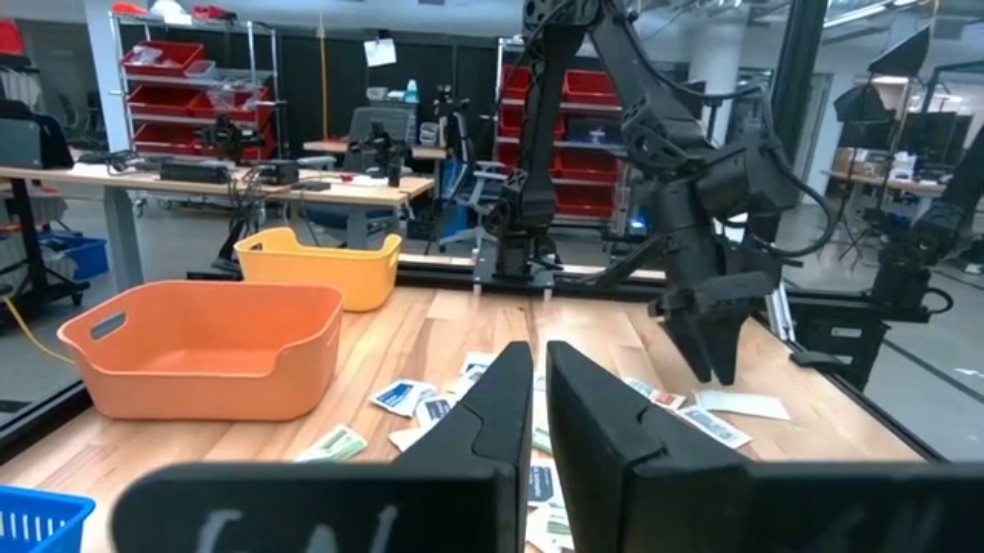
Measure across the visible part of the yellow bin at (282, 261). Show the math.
True size ≈ 19.2 cm
Opposite edges: (240, 264), (394, 275)
Size in the image = √((394 − 240)² + (275 − 264)²) = 154 px
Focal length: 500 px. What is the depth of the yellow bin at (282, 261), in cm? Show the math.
Depth = focal length × true size / size in the image = 500 × 19.2 / 154 = 62.3 cm
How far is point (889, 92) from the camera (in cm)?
433.5
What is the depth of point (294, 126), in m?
4.595
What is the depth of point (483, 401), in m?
0.075
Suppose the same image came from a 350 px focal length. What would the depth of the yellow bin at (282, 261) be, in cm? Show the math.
Depth = focal length × true size / size in the image = 350 × 19.2 / 154 = 43.6 cm
